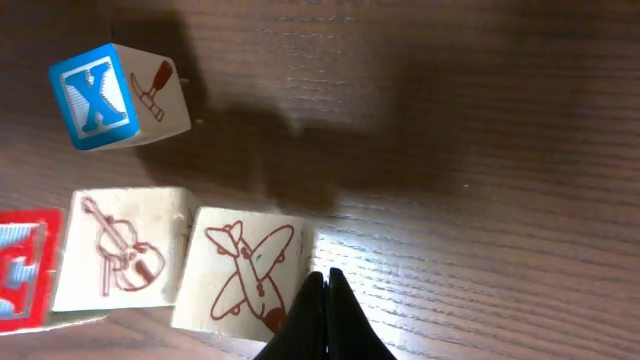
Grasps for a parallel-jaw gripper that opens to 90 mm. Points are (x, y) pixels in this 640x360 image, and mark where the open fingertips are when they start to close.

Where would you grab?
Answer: [[114, 31], [184, 166]]

